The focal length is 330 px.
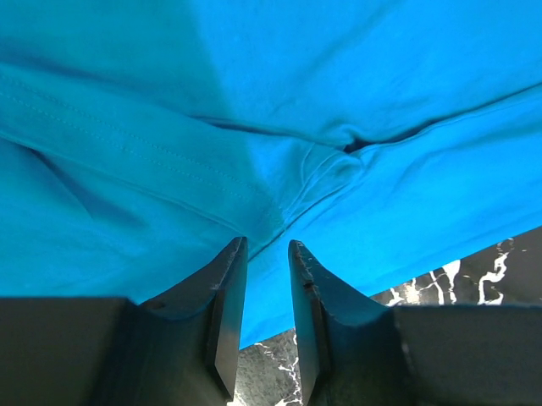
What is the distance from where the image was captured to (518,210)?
219 millimetres

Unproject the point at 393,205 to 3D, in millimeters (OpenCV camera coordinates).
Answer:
(69, -1, 187)

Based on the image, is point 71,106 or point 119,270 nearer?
point 71,106

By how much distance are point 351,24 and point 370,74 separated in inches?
0.98

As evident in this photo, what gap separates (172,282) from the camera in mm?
181

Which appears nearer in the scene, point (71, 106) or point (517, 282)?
point (71, 106)

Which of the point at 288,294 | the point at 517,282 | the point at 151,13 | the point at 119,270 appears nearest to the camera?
the point at 151,13

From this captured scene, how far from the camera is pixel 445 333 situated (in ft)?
0.105

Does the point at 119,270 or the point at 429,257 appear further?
the point at 429,257

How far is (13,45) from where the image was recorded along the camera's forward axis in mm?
133

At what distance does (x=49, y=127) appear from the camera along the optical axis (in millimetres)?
139

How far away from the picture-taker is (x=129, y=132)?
0.149 meters

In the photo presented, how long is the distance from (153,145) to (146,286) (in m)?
0.078

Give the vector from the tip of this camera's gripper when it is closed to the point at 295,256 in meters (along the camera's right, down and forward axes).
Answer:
(0.010, -0.001, -0.030)

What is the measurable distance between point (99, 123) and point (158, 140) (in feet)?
0.085

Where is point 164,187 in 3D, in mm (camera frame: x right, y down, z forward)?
(-52, -9, 161)

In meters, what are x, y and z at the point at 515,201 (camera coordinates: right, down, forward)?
(0.161, -0.003, 0.216)

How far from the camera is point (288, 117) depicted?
0.540 feet

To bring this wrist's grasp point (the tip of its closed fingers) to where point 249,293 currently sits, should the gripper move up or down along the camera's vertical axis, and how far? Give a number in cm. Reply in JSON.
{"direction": "down", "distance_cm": 3.0}

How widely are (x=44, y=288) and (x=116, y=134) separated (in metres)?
0.091

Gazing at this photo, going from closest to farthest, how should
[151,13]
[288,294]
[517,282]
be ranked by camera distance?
1. [151,13]
2. [288,294]
3. [517,282]

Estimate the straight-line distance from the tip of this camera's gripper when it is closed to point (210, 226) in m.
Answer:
0.039

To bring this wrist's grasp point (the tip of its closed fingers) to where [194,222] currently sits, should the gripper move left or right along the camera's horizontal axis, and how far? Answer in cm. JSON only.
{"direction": "left", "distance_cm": 3.8}

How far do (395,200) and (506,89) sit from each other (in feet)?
0.298

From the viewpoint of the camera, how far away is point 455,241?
214 mm

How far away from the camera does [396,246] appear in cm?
20.1

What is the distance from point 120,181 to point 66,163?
0.024 meters
